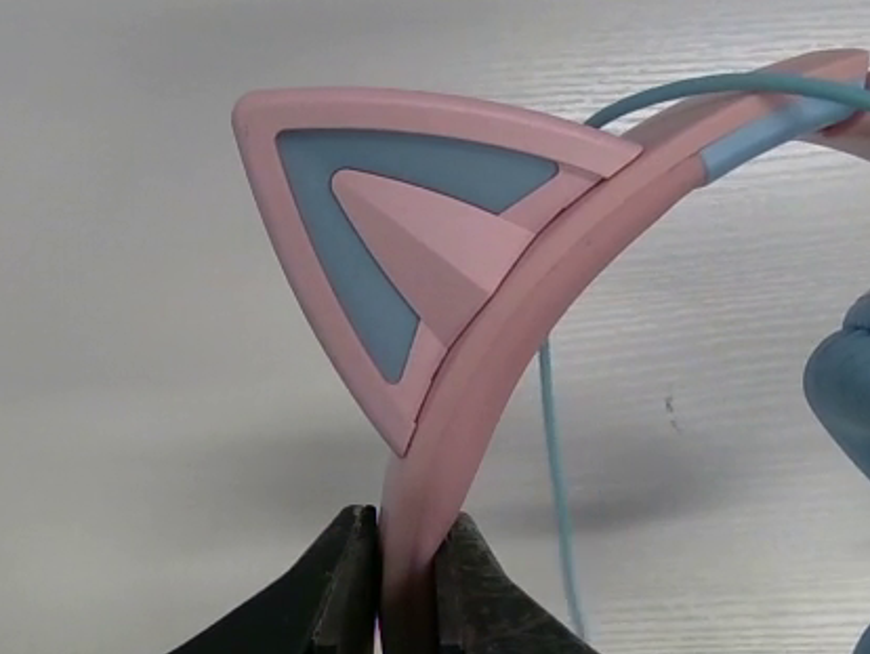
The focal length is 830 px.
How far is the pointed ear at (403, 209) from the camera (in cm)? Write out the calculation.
Physical size: about 4.0 cm
Edges: (255, 92), (498, 283)
Size in pixels = sqrt((498 - 255)^2 + (283 - 92)^2) = 309 px
Distance from the camera = focal length * physical size / size in pixels = 830 * 4.0 / 309 = 10.7 cm
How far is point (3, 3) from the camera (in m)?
0.295
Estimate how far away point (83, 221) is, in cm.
30.1
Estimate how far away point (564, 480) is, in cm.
30.7
